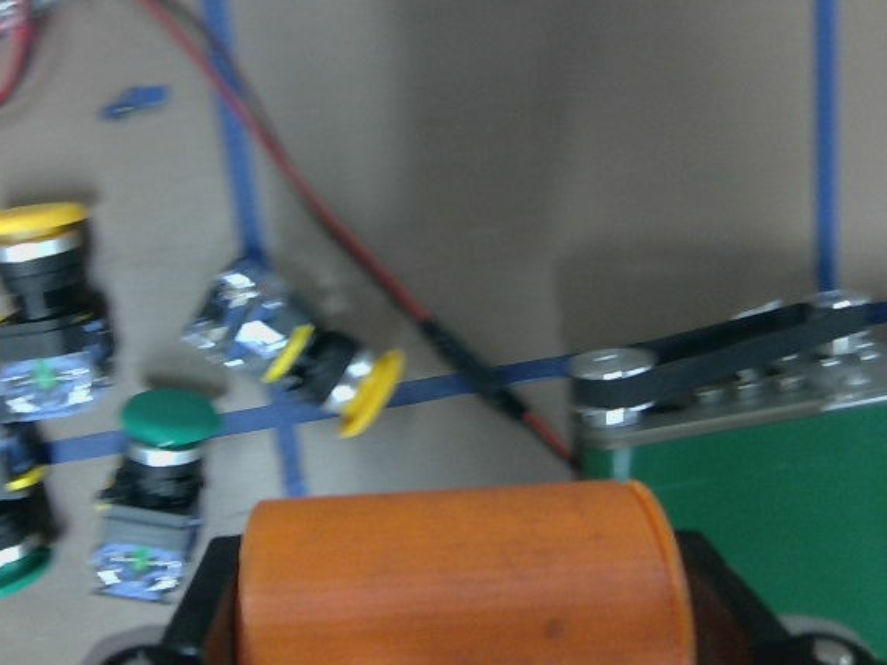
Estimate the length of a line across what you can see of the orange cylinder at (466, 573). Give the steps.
Real size: about 8.1 cm
Edges: (239, 573), (683, 573)
Size in the image = 683 - 239 = 444 px
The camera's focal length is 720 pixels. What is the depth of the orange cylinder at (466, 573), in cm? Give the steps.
Depth = focal length * real size / size in the image = 720 * 8.1 / 444 = 13.1 cm
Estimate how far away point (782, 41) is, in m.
0.290
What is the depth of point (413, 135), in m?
0.285
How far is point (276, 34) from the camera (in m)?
0.274
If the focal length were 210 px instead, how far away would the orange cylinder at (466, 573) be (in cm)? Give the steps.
Depth = focal length * real size / size in the image = 210 * 8.1 / 444 = 3.8 cm
